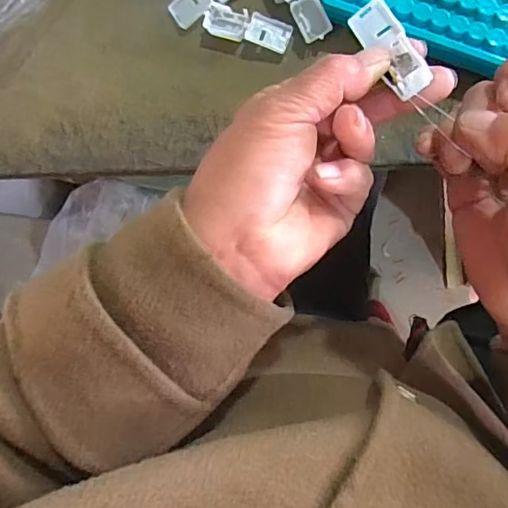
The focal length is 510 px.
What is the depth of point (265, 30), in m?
0.322
